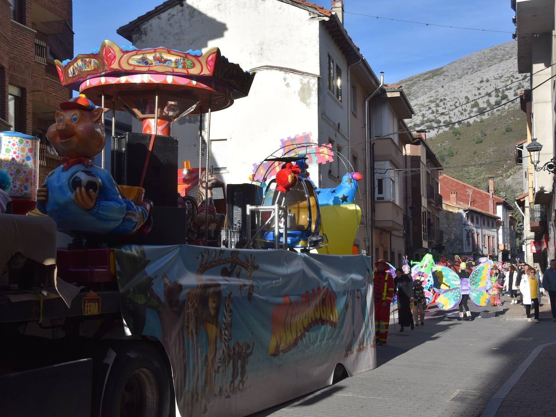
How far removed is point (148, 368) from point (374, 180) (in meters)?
28.1

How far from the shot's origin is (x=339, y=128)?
26.6 m

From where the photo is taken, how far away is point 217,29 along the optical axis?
958 inches

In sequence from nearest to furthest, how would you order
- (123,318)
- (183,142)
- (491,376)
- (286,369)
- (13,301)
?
1. (13,301)
2. (123,318)
3. (286,369)
4. (491,376)
5. (183,142)

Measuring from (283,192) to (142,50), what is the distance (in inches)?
131

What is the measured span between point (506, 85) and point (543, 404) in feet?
76.2

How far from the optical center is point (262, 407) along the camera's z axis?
7.88 metres

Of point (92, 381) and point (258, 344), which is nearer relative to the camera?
point (92, 381)

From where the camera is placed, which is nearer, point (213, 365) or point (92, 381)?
point (92, 381)

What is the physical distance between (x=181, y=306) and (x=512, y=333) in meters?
13.5

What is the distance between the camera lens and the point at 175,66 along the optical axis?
8863 mm

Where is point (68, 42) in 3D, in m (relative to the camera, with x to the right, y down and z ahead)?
(-8.57, -6.79, 28.75)

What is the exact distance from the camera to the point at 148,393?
234 inches

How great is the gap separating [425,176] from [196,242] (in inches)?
1914

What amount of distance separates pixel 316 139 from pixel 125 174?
52.2 feet

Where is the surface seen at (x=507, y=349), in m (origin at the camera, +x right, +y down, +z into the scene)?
(4.65, 2.85, 14.33)

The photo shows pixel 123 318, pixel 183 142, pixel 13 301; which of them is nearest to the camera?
pixel 13 301

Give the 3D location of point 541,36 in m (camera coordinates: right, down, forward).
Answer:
(10.71, -6.99, 28.84)

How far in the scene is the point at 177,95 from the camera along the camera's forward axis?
9.63m

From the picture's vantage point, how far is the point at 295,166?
1122 centimetres

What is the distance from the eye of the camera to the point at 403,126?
4010cm

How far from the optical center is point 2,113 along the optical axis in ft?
62.4

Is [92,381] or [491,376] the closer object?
[92,381]
